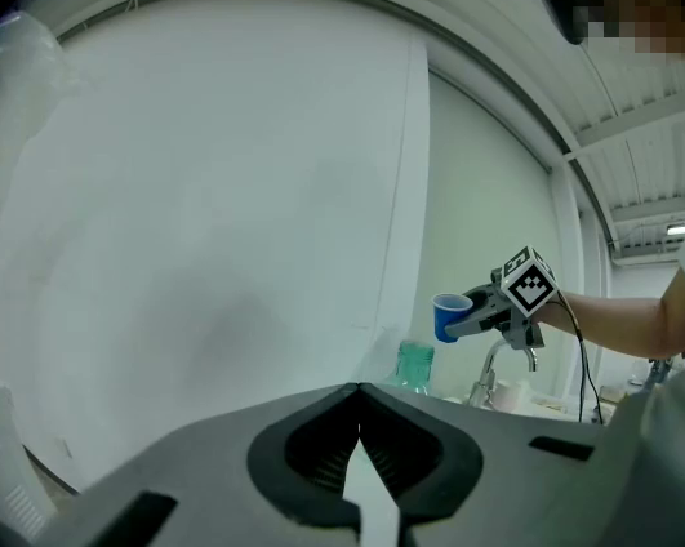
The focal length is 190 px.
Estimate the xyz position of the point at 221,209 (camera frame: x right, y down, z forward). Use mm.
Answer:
(-255, -136, 371)

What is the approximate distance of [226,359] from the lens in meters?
0.344

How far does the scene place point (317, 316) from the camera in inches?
15.56

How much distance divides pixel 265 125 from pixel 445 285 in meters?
0.731

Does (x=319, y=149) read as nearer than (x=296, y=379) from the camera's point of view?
No

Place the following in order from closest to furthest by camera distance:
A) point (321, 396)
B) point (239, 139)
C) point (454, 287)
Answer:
point (321, 396) < point (239, 139) < point (454, 287)

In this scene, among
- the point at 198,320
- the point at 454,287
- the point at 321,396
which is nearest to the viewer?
the point at 321,396

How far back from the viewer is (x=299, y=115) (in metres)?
0.431

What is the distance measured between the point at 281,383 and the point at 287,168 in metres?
0.469

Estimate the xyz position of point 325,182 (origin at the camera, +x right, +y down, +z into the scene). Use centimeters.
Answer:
(-4.0, -20.8, 42.7)

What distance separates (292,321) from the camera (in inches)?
15.06

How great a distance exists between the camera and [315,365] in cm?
38.3

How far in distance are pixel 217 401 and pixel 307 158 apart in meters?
0.577

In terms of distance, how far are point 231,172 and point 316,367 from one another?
46.4cm

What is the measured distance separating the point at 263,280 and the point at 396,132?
540 millimetres

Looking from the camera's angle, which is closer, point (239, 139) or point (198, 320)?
point (198, 320)

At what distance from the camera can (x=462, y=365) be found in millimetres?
622

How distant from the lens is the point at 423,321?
1.968 ft

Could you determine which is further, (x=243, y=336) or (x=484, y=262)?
(x=484, y=262)

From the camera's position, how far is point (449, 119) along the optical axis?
786 mm

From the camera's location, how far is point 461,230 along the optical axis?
69.4cm

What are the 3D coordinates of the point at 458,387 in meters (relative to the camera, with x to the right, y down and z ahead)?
(0.450, 0.443, 0.609)

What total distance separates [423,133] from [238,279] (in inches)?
26.08
